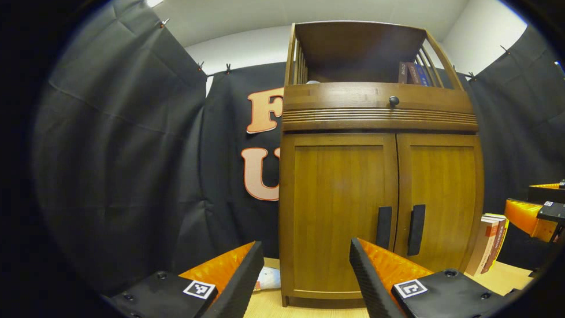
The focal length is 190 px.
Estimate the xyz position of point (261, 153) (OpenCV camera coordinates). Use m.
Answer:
(-0.112, -0.034, 0.996)

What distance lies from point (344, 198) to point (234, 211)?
82.6cm

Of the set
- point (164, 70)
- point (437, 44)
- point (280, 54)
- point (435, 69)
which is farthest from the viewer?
point (280, 54)

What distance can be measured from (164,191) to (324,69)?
1.084 metres

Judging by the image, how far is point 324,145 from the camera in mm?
432

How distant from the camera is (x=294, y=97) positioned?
48.0cm

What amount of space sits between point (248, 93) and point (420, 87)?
3.305 ft

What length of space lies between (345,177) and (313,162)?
0.083 m

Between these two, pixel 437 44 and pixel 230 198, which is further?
pixel 230 198

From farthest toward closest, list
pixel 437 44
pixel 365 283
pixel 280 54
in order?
pixel 280 54, pixel 437 44, pixel 365 283

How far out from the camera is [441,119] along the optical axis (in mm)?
347

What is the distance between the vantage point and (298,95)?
0.478 m

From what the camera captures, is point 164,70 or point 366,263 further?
point 164,70

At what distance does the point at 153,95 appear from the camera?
68.5 cm

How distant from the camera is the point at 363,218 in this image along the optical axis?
0.379 metres

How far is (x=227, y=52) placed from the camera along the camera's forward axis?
171.4cm

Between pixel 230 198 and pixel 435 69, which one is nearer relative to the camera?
pixel 435 69

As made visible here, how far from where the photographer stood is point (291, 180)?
43.7cm

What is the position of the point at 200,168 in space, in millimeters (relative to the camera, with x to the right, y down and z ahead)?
(-492, 63, 1024)

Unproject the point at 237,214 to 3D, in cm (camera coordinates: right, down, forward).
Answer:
(-27.9, 37.2, 104.4)

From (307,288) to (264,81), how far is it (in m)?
1.252

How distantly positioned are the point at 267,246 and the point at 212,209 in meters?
0.398

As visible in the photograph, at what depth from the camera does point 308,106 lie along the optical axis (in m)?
0.461
